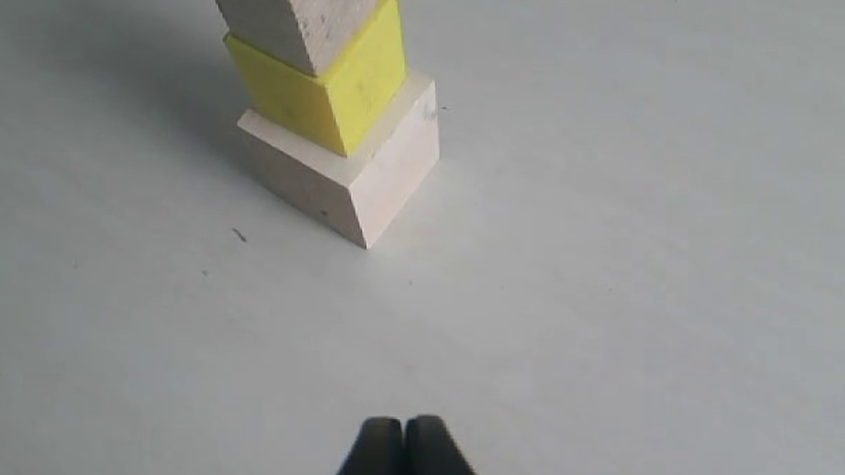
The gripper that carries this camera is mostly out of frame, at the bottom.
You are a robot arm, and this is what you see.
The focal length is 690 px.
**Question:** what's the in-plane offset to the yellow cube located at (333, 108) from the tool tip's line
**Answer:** 2.8cm to the left; 3.5cm up

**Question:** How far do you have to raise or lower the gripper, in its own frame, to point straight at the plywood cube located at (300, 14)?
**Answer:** 7.6cm up

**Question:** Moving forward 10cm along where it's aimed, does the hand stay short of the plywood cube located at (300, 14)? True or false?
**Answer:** true

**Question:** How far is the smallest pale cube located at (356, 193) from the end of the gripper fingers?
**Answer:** 26.0cm

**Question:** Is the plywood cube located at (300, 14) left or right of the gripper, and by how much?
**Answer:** 3.7cm to the left

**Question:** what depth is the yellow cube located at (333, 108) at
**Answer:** 32.4cm

